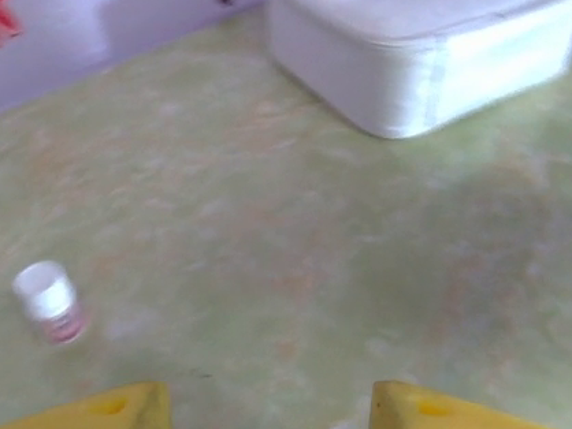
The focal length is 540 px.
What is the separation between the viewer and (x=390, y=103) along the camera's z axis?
0.447m

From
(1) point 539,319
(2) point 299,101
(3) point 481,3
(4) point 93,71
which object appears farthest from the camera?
(4) point 93,71

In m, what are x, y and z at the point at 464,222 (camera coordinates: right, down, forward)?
(0.131, 0.005, 0.402)

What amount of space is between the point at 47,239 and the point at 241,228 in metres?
0.147

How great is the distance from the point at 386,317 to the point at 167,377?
0.140 meters

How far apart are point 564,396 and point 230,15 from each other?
0.573 meters

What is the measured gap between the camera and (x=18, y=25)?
0.518m

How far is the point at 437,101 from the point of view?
45.8 cm

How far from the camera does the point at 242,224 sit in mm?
405

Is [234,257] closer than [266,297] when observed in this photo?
No

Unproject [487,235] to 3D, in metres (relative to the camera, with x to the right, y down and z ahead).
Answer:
(0.145, 0.015, 0.392)

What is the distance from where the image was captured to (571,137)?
47.1 centimetres

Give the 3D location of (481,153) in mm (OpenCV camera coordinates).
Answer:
(164, -51, 458)

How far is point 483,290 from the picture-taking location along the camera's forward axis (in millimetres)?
358

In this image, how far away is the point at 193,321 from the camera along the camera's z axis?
1.127ft

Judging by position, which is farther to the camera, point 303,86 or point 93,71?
point 93,71

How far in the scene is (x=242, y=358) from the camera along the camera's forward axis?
32.5 cm

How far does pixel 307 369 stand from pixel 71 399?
13.8cm

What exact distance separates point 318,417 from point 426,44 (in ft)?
0.933

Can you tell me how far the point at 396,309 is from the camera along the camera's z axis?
348 mm

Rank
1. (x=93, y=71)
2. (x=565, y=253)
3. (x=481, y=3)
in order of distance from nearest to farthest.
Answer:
1. (x=565, y=253)
2. (x=481, y=3)
3. (x=93, y=71)

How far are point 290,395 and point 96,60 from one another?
0.453 meters

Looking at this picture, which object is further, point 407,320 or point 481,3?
point 481,3
